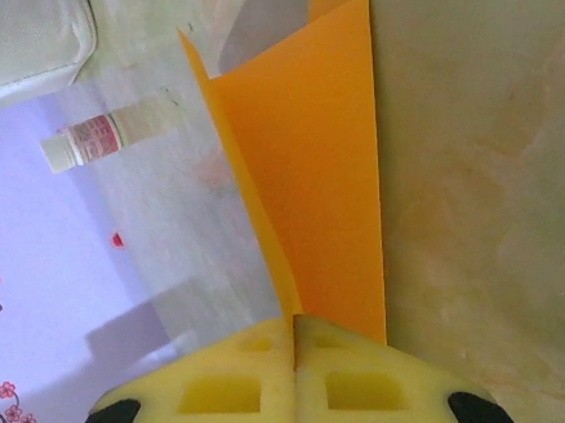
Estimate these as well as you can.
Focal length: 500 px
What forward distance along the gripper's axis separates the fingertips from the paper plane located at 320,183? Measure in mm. Moving straight along its axis, the tool tip reaches the level of the paper plane located at 320,183 after 33 mm.
